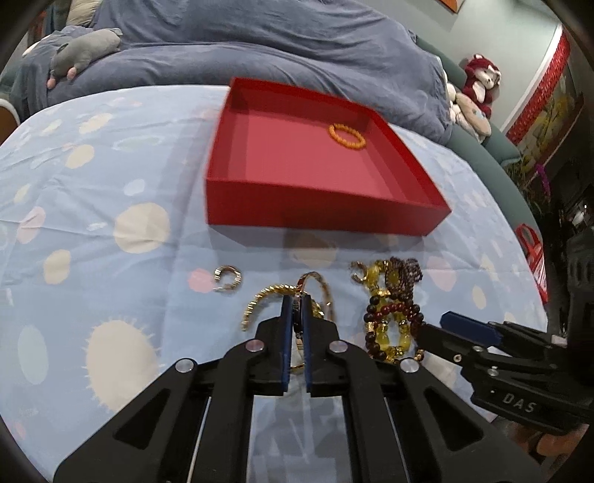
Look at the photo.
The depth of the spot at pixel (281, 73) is 66.7 cm.
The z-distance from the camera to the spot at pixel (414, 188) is 26.2 cm.
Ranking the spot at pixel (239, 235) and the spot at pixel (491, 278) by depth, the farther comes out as the spot at pixel (491, 278).
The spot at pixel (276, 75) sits 66.3 cm from the camera.
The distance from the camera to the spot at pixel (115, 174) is 17.2 cm.
